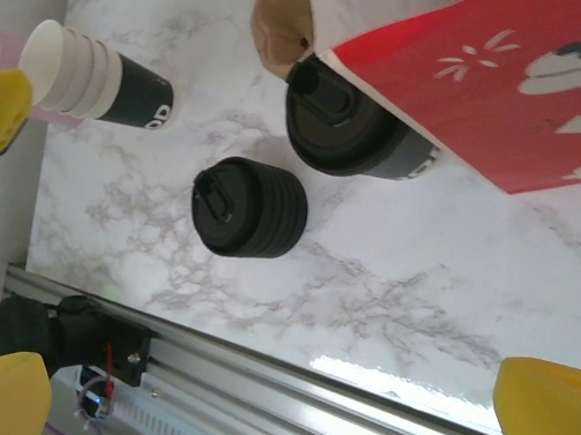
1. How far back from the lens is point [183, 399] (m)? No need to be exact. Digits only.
0.49
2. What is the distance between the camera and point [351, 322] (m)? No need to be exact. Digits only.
0.39
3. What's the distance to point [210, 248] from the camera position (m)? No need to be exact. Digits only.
0.40
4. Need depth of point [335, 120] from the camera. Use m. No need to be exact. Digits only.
0.27
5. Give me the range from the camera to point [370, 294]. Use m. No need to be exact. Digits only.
0.38
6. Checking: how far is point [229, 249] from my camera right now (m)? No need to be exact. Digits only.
0.39
